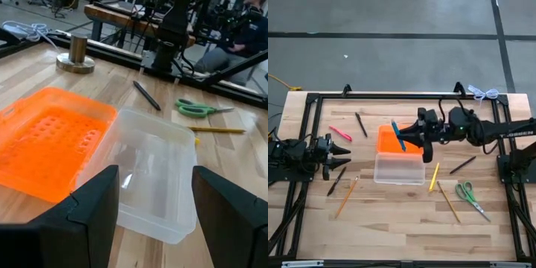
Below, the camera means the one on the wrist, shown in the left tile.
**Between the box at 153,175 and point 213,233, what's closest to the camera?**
Point 213,233.

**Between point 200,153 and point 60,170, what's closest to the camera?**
Point 60,170.

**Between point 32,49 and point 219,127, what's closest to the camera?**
Point 219,127.

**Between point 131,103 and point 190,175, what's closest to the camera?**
Point 190,175.

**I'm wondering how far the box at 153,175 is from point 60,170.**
12.9 cm.

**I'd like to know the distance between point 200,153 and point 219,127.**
14.1 cm.

